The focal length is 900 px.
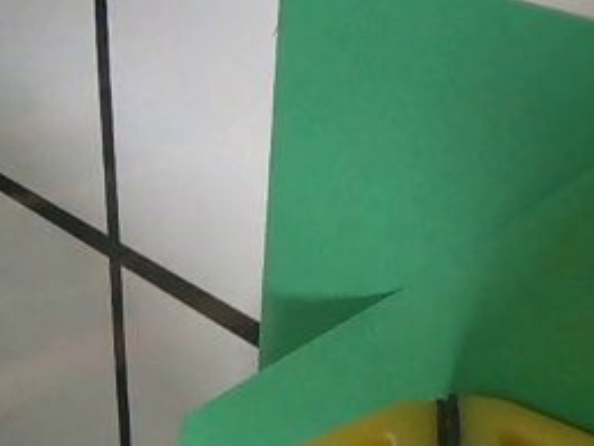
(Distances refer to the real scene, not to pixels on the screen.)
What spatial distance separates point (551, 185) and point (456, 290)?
0.016 m

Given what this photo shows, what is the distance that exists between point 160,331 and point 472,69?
0.080 m

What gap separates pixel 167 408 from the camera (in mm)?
151

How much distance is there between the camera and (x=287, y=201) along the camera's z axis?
4.38 inches

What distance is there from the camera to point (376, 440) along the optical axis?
83 millimetres

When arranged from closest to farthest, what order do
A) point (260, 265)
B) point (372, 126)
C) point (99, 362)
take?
point (372, 126) → point (260, 265) → point (99, 362)

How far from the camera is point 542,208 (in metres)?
0.079

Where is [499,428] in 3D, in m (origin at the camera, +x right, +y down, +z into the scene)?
(0.019, 0.019, 0.083)

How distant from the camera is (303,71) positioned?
0.103 m

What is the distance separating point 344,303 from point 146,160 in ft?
0.152

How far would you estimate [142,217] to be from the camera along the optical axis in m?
0.144

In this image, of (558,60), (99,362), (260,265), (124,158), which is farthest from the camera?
(99,362)

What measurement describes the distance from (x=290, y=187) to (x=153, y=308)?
0.046 meters

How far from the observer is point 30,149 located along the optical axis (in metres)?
0.172

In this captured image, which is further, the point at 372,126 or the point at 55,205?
the point at 55,205

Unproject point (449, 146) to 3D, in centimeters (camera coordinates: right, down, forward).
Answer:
(1.5, -0.8, 8.7)

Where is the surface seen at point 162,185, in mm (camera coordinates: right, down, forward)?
(-19, -6, 137)

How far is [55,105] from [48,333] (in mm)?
48

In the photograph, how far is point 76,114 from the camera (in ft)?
0.505

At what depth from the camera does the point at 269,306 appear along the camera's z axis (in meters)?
0.119

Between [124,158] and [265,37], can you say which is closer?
[265,37]

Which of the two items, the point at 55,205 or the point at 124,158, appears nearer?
the point at 124,158

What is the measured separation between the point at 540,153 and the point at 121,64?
0.259 feet
